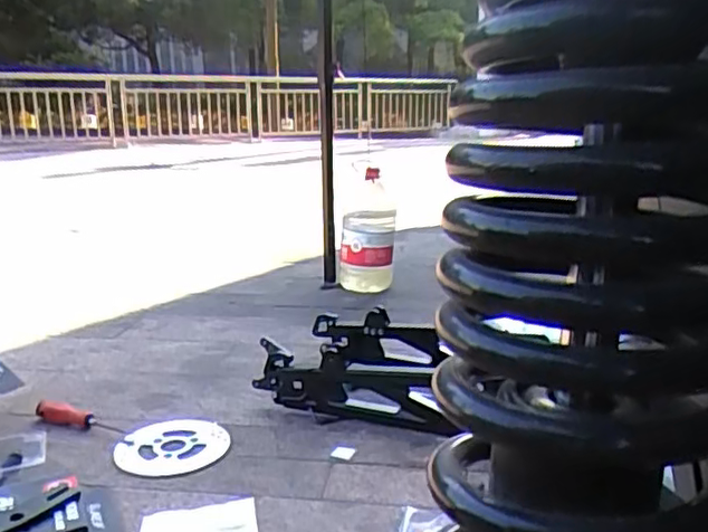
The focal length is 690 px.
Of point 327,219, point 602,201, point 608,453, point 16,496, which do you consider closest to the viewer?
point 602,201

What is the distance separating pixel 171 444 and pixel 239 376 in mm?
282

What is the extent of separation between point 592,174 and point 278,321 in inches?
62.18

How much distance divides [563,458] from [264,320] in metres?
1.570

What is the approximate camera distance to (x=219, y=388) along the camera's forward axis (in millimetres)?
1273

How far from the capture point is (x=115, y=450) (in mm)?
1043

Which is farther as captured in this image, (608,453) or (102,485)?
(102,485)

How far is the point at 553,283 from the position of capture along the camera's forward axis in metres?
0.098

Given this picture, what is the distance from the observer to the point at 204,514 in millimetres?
879

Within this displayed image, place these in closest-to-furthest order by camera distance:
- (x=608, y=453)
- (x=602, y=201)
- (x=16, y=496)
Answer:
(x=602, y=201)
(x=608, y=453)
(x=16, y=496)

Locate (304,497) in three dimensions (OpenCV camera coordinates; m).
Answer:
(-0.067, 0.315, 0.937)

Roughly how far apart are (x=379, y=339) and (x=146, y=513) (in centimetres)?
58.7

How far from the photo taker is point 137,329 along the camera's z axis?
5.136 ft

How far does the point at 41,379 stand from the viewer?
4.385 feet

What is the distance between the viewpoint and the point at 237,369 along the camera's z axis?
135.3 cm

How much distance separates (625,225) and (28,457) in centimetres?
101.8

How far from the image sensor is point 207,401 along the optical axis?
1224 mm

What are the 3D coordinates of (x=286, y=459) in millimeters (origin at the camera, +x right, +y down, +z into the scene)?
(-103, 294, 1048)

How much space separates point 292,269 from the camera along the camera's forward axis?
2.125 meters

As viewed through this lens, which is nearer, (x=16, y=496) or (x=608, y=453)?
(x=608, y=453)

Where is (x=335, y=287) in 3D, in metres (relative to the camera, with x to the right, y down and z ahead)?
(-0.053, 0.062, 1.977)

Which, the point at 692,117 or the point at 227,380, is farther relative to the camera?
the point at 227,380

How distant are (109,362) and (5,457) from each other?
18.00 inches
